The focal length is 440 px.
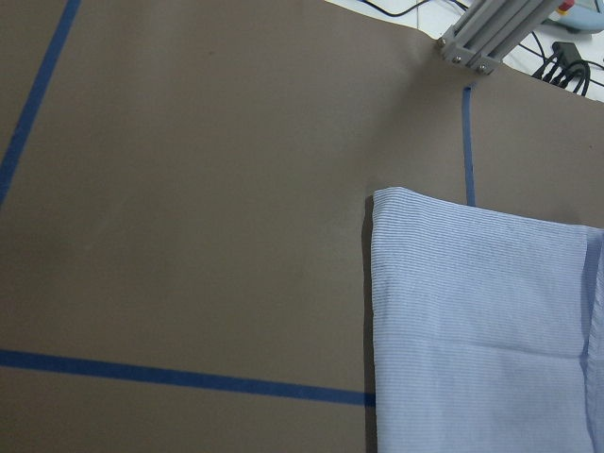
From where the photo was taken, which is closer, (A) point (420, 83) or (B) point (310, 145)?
(B) point (310, 145)

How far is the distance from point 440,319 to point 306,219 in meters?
0.14

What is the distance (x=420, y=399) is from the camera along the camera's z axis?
1.114ft

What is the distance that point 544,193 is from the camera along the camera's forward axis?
47.9 cm

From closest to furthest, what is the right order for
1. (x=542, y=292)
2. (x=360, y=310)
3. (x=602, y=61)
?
(x=360, y=310) < (x=542, y=292) < (x=602, y=61)

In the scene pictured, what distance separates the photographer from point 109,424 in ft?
0.91

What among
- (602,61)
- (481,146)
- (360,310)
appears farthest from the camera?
(602,61)

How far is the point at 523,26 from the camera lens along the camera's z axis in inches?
17.81

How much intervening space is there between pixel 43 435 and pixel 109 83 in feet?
0.85

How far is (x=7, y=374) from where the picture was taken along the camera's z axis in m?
0.27

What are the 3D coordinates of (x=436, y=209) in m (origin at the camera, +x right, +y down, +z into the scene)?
(0.125, -0.018, 0.411)

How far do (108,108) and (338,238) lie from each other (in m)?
0.21

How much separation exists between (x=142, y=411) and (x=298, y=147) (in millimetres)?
243

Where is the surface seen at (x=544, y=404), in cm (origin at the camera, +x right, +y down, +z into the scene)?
(20.9, 15.2, 37.8)

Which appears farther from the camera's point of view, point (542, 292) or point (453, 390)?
point (542, 292)

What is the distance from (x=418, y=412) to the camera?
0.34m

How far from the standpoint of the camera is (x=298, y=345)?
33.2cm

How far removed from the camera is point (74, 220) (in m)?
0.31

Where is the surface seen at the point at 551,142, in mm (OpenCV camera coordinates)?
(292, -102, 513)

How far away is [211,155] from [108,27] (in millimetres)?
142

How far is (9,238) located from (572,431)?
46.8cm

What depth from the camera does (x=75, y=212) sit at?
0.31 m

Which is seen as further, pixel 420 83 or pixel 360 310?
pixel 420 83
